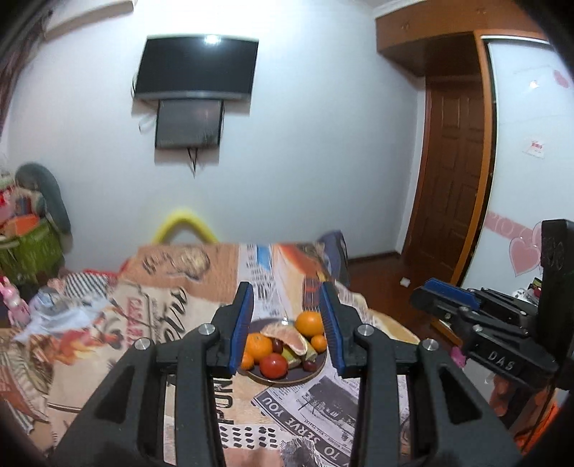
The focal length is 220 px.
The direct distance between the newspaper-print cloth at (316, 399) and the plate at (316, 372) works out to 5.4 centimeters.
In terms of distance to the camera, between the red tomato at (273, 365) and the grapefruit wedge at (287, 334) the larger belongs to the grapefruit wedge.
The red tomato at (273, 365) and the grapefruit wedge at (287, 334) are 7.5 centimeters apart.
